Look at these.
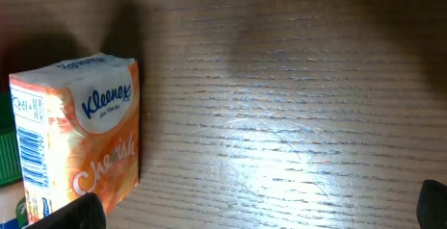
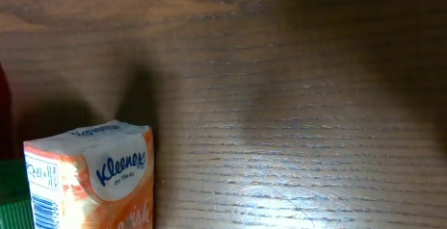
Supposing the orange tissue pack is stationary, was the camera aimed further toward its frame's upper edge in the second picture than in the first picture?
yes
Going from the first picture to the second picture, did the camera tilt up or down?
up
